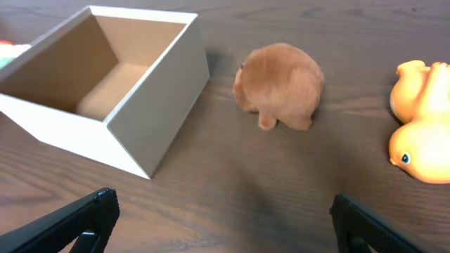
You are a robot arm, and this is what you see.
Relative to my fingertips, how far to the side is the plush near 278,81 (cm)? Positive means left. -5.7
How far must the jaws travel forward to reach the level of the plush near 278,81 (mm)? 166
